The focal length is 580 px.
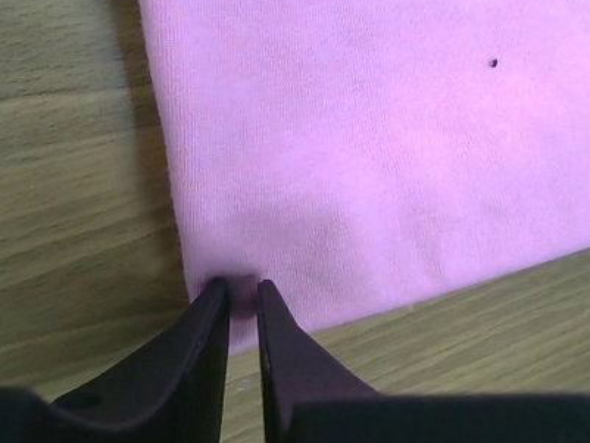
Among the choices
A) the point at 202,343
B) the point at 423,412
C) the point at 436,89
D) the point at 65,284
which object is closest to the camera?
the point at 423,412

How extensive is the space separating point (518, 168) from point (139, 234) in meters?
0.117

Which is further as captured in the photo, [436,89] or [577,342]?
[577,342]

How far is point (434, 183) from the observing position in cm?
16.8

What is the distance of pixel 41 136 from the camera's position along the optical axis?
11.6cm

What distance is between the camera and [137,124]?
0.124 metres

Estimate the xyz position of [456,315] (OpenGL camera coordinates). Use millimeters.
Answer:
(56, -33, -204)

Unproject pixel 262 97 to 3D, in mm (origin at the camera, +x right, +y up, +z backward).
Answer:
(-8, 28, -133)

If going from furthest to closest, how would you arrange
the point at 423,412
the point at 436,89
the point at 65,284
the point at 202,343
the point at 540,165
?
the point at 540,165 → the point at 436,89 → the point at 65,284 → the point at 202,343 → the point at 423,412

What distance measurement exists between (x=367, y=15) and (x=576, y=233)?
0.121 meters

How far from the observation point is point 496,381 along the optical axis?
0.234m

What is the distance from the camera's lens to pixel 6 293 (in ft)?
0.415

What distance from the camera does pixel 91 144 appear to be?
122 millimetres

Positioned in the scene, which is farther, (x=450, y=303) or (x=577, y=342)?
(x=577, y=342)

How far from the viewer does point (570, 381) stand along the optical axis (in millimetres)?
261

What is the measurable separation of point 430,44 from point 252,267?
0.073 meters

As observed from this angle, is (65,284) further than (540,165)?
No

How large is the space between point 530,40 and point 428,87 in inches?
1.37

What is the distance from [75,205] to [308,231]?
6.0cm

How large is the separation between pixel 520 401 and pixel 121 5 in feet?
0.349

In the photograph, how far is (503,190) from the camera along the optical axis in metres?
0.182

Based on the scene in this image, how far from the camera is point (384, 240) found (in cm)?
16.8

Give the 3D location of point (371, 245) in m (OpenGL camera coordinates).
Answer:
(0.022, -0.007, -0.167)
